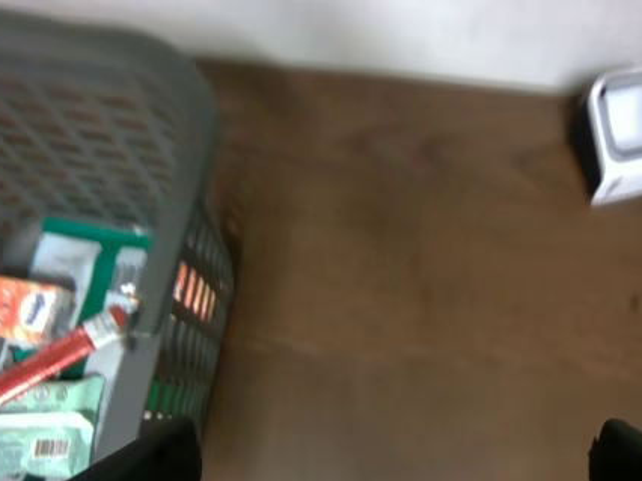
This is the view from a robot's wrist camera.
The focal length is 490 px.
**Question:** how do i move the hand so it points straight at the pale green wipes packet at column 35, row 444, left/right and up/down
Report lengths in m. Digits only. Positive means left and down.
**Answer:** (0.302, 0.239)

